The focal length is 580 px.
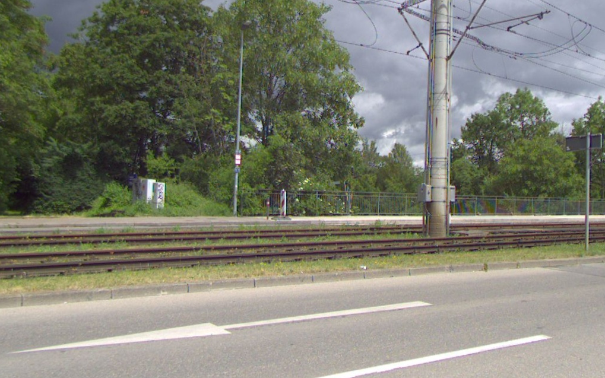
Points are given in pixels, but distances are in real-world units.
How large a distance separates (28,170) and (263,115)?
1366 cm

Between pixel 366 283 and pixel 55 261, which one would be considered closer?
pixel 366 283

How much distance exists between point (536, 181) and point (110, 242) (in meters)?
40.5

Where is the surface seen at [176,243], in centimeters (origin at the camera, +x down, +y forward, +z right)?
(119, 1343, -291)

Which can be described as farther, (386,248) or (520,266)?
(386,248)

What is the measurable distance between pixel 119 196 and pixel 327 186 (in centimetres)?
1021

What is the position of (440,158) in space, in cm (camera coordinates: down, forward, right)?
(-89, 1776, 416)

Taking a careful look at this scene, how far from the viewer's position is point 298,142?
101ft

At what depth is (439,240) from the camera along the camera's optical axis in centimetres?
1582

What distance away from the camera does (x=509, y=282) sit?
9.38m

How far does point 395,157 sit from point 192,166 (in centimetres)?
4258

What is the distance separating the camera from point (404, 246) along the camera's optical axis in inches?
531

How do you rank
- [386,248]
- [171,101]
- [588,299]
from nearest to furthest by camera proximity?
1. [588,299]
2. [386,248]
3. [171,101]

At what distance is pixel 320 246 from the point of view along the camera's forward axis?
1334 centimetres

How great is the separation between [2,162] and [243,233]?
17873mm

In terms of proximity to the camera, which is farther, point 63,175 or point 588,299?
point 63,175

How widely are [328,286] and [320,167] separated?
23.5 meters

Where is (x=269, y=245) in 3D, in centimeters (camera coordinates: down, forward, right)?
(120, 1281, -73)

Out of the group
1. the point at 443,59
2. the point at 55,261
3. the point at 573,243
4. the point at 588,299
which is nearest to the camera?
the point at 588,299

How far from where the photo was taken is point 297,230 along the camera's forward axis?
53.4 feet

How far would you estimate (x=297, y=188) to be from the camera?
27966mm

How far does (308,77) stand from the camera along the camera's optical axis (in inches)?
1169

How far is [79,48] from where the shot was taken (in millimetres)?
43214
